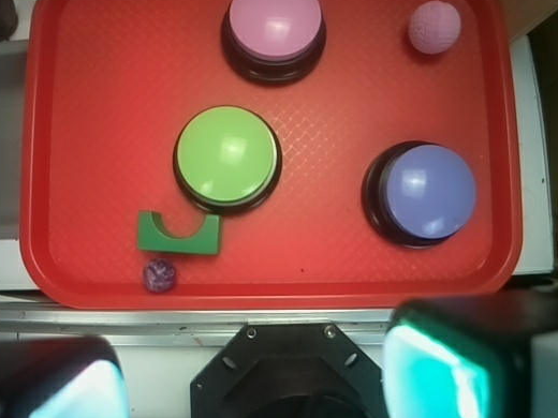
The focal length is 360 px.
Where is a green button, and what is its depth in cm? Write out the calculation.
Location: (225, 157)
Edge pixels: (176, 154), (276, 154)
Size in pixels = 276 - 176 = 100 px
True size ≈ 7.5 cm
Distance from the camera = focal length · true size / size in pixels = 360 · 7.5 / 100 = 27.0 cm
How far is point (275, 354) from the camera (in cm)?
26.0
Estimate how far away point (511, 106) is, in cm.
28.3
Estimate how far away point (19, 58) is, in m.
0.309
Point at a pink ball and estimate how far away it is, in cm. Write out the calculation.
Location: (434, 25)
Edge pixels: (434, 0), (434, 54)
Size in pixels = 54 - 0 = 54 px
True size ≈ 4.2 cm
Distance from the camera = focal length · true size / size in pixels = 360 · 4.2 / 54 = 28.0 cm
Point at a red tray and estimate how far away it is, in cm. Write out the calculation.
Location: (50, 128)
Edge pixels: (23, 138), (516, 138)
Size in pixels = 516 - 23 = 493 px
True size ≈ 41.6 cm
Distance from the camera = focal length · true size / size in pixels = 360 · 41.6 / 493 = 30.4 cm
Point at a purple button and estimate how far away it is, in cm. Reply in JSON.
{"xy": [428, 192], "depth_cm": 26.1}
